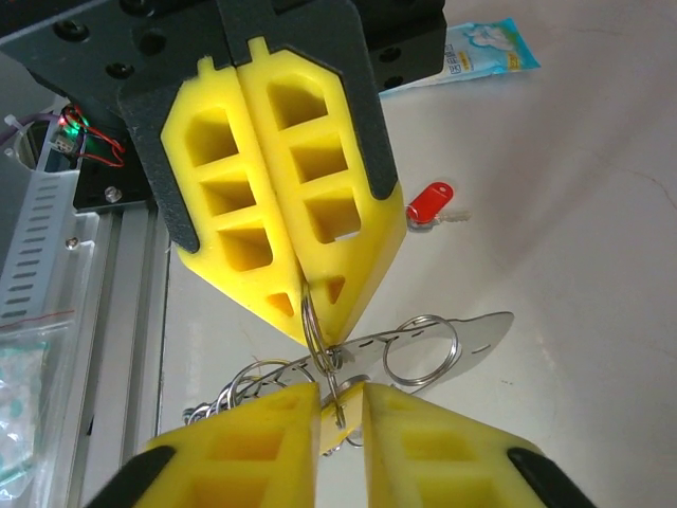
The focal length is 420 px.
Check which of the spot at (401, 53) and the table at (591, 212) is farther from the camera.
The table at (591, 212)

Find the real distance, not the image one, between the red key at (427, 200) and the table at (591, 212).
Approx. 5.3in

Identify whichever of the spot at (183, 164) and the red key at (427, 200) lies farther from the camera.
The red key at (427, 200)

